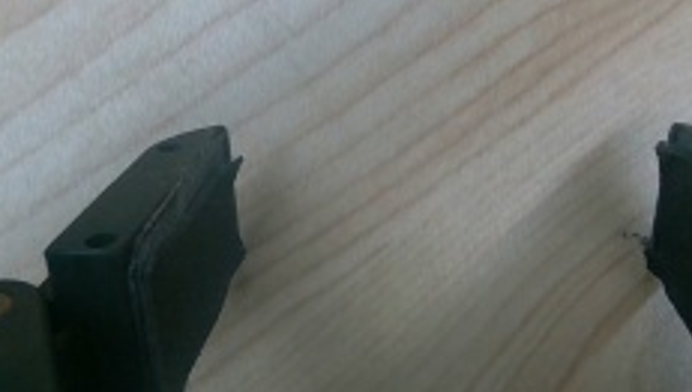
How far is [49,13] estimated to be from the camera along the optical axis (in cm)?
11.7

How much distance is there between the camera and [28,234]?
0.114 m

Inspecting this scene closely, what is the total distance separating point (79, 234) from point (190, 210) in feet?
0.044

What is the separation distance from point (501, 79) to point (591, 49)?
0.017 metres

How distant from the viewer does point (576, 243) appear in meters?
0.107

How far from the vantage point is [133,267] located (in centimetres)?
7.0

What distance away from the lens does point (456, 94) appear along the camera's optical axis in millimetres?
110

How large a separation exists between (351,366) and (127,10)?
72 mm

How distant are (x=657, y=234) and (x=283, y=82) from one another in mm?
68

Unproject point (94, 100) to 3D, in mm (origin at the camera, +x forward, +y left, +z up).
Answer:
(115, 43, 16)

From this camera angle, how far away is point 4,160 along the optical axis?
0.379 feet

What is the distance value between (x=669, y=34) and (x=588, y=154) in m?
0.026

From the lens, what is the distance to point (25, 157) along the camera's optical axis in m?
0.115

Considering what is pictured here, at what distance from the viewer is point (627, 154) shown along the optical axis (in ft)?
0.351

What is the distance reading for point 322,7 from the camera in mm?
113

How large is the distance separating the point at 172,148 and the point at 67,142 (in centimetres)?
3.2

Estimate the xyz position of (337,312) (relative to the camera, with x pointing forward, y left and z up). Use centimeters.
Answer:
(10.9, 0.1, -1.9)

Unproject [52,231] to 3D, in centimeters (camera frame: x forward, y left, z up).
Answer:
(11.4, 4.9, -0.6)
